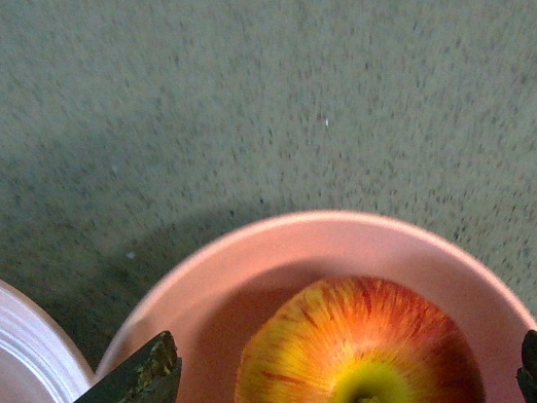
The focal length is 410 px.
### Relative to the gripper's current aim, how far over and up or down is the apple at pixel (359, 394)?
right by 0.4 cm, then down by 1.1 cm

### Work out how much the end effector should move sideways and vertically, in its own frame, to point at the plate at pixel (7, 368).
left by 11.3 cm, then down by 3.8 cm

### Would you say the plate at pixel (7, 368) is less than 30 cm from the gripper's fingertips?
yes

